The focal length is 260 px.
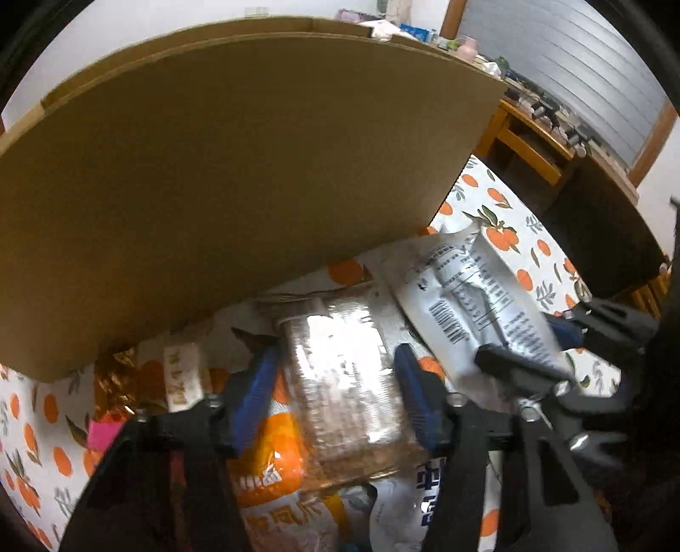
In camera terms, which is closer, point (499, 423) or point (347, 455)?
point (499, 423)

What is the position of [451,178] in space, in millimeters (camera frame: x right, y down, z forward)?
(70, -63, 141)

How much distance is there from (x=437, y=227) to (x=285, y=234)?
0.134m

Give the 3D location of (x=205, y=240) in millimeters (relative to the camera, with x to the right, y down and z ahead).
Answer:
(-50, -15, 88)

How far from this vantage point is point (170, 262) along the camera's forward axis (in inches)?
3.37

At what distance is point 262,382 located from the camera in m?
0.091

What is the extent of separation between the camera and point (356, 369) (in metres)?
0.107

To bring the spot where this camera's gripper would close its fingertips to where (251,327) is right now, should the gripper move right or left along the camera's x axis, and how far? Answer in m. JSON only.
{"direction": "left", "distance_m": 0.047}

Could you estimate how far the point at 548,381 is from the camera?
0.084 metres

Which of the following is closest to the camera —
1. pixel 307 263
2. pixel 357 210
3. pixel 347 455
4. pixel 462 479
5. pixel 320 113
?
pixel 462 479

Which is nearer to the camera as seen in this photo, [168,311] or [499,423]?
[499,423]

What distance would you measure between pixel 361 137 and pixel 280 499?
15.2 cm

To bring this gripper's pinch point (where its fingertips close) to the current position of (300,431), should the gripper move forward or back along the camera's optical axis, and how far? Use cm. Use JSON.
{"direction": "back", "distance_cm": 3.2}

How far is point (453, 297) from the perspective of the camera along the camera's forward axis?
0.144 metres

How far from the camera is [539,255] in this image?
0.208 meters

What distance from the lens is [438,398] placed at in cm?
7.5

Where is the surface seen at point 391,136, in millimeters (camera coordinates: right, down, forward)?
(21, -57, 90)

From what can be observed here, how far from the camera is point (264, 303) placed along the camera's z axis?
5.64 inches

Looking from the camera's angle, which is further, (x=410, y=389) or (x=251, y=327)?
(x=251, y=327)

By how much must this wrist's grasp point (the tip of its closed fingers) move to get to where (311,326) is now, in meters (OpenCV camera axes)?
(-0.012, -0.014, -0.013)

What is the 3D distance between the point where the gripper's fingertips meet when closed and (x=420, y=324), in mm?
50

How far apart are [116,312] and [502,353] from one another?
7.12 inches

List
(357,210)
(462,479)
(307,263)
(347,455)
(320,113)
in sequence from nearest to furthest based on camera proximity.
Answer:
(462,479) → (320,113) → (347,455) → (357,210) → (307,263)

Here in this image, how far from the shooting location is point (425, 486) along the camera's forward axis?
3.65 inches

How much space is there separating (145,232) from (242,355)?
82 millimetres

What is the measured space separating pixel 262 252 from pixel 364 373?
7.0 centimetres

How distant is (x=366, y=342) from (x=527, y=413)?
0.075 meters
